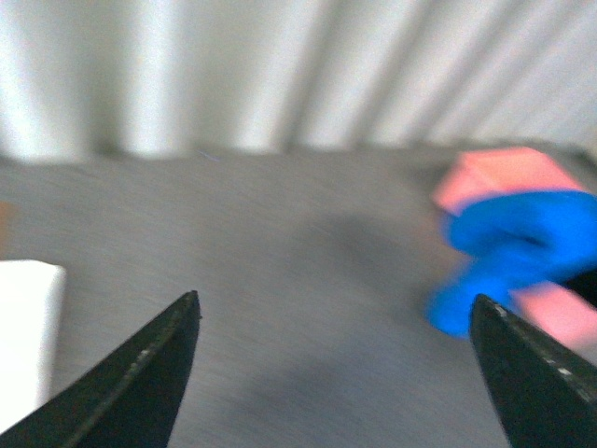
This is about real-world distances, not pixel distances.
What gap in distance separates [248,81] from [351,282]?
1.044ft

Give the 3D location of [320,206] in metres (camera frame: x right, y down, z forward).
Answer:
(0.036, -0.036, 0.600)

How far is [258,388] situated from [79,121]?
39.6 cm

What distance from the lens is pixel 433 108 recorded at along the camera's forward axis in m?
0.74

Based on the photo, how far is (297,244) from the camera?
1.739ft

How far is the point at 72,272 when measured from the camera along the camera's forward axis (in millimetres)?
399

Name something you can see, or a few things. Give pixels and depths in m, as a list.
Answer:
- hanging towel (522,253): 0.339 m

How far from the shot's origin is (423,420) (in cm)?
41.5

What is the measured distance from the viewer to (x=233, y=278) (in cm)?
45.8

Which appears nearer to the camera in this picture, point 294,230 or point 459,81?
point 294,230

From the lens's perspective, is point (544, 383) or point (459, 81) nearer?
point (544, 383)

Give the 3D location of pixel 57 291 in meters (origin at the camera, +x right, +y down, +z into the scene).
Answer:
(-0.248, 0.064, 0.379)

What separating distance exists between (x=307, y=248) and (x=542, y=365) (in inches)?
18.06

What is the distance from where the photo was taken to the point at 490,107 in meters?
0.81

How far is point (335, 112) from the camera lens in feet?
2.08

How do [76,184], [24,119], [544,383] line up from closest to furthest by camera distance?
[544,383] < [24,119] < [76,184]

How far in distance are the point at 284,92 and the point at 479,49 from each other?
0.37 metres

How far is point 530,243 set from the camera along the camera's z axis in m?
0.34
